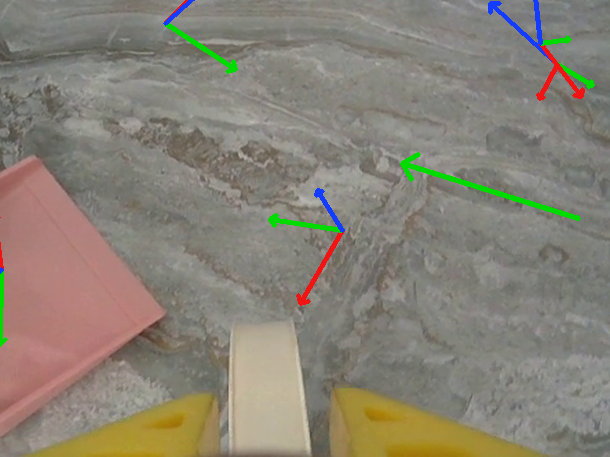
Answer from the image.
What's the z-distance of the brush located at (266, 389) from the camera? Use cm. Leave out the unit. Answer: 17.0
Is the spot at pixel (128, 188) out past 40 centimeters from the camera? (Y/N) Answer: N
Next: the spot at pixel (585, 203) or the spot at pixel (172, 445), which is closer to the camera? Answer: spot at pixel (172, 445)
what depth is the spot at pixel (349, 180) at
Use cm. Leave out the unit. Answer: 32.1
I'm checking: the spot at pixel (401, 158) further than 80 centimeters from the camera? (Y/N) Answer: N
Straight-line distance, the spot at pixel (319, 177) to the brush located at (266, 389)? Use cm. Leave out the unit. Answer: 17.5
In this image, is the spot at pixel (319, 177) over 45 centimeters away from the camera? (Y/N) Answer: N
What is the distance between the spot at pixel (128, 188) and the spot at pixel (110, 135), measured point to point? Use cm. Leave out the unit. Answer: 4.8
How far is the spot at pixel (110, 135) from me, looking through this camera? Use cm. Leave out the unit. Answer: 34.7
